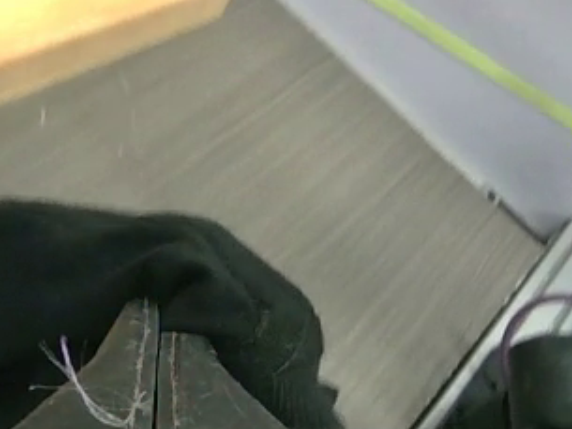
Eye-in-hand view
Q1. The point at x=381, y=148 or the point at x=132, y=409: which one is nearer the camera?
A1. point at x=132, y=409

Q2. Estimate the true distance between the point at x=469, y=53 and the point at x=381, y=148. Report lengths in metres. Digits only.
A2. 0.130

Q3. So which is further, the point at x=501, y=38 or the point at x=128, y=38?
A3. point at x=501, y=38

